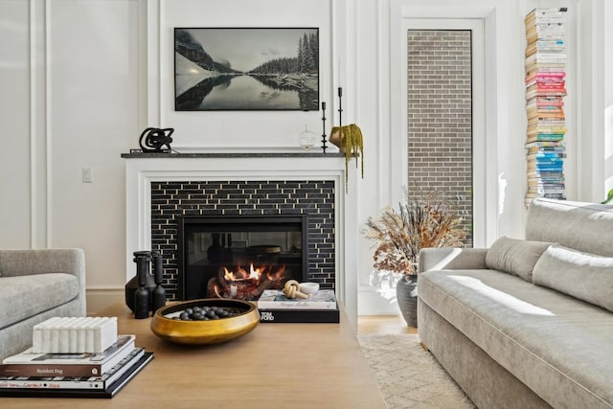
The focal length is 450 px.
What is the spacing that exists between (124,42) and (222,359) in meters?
3.04

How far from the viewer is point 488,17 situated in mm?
3713

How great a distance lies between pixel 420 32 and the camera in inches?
148

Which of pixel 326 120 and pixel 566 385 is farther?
pixel 326 120

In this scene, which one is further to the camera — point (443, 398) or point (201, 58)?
point (201, 58)

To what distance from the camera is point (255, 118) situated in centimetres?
349

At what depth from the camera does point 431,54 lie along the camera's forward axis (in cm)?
378

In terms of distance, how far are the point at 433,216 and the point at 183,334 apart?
2.35 meters

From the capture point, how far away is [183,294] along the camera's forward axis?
317cm

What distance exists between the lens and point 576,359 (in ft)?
3.95

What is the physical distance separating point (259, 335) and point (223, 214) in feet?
5.64

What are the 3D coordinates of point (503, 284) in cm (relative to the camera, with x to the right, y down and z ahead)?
(97, 39, 221)

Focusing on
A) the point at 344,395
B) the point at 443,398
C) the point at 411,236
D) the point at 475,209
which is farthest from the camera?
the point at 475,209

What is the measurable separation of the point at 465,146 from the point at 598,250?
1915mm

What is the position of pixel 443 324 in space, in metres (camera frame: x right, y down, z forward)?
(0.69, 0.60, 2.24)

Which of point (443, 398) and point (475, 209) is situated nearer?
point (443, 398)

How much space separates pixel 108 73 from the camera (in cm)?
351

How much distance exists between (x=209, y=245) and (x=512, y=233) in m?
2.41

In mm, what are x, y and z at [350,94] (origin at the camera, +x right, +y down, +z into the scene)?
(344, -870, 3543)

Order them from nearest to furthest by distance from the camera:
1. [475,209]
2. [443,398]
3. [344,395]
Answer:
1. [344,395]
2. [443,398]
3. [475,209]

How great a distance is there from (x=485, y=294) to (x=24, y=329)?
2175mm

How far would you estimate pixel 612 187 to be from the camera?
338 cm

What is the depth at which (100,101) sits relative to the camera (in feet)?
11.5
